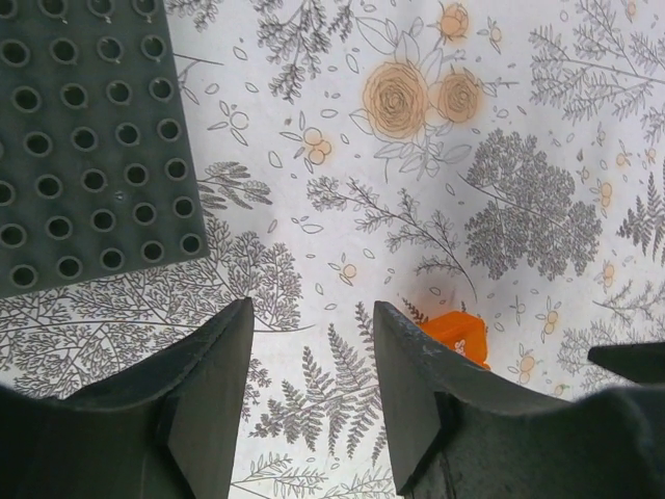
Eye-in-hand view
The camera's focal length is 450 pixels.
Q: Tell me which of the spot at x=149, y=283 and the spot at x=645, y=313 sits nearer to the lens.
A: spot at x=149, y=283
Q: Is the spot at x=624, y=311 further back in the scene than the spot at x=116, y=220?
A: Yes
Q: Please report the distance between the lens and the spot at x=502, y=365. I need it in centimeters. Number only.
A: 29.8
Q: Is the spot at x=604, y=256 at a shallower depth than the spot at x=17, y=288?
A: No
Q: Measure the spot at x=645, y=313 to the spot at x=149, y=283, straight line. I need it in centimeters. Number only.
A: 36.6
Q: how far between the spot at x=604, y=256 and the spot at x=116, y=220
I need it in centimeters. Number only.
A: 31.8
Q: The spot at x=17, y=288 and the spot at x=624, y=311: distance (centimeters)? Number only.
A: 38.9
